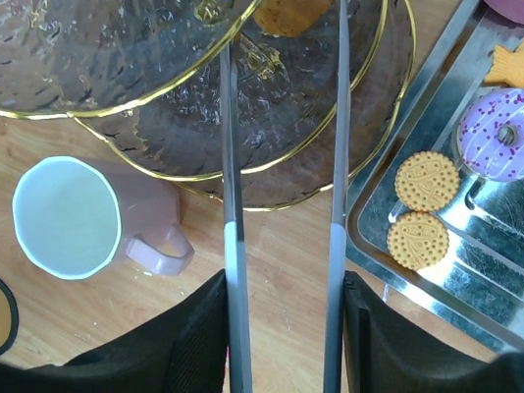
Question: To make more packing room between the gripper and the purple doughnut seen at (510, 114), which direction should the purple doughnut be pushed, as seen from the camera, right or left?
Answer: Right

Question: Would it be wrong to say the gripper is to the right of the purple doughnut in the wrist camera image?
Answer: Yes

